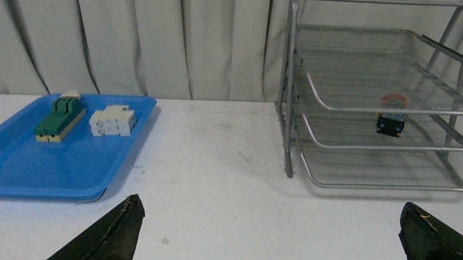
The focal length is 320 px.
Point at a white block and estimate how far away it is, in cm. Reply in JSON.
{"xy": [112, 120], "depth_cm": 61.0}
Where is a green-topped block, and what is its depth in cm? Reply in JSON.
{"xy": [60, 117], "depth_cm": 62.1}
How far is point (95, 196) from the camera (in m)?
0.452
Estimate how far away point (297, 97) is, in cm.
53.3
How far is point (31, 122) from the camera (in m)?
0.656
